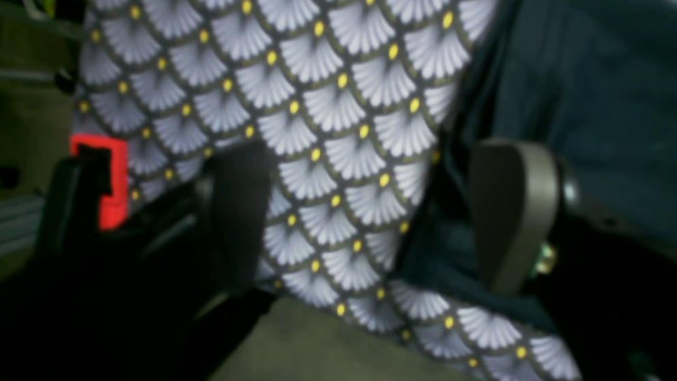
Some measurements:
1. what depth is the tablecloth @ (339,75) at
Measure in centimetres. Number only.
19
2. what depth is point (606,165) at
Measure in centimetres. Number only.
16
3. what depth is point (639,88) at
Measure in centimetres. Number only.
15
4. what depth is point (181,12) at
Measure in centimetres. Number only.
20
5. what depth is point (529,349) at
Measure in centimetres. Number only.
18
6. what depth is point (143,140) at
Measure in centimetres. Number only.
22
